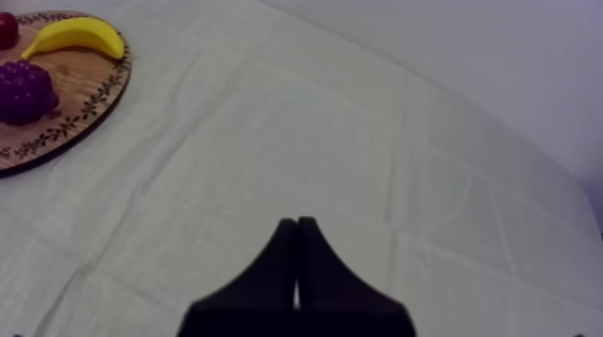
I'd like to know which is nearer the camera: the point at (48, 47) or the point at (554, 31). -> The point at (48, 47)
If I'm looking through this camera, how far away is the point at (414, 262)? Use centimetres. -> Approximately 32.1 centimetres
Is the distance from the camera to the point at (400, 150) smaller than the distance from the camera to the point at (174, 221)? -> No
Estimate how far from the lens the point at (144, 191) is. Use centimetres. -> Approximately 29.6 centimetres
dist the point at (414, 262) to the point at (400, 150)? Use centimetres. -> Approximately 16.3 centimetres
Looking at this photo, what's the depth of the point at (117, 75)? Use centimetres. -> Approximately 37.5 centimetres
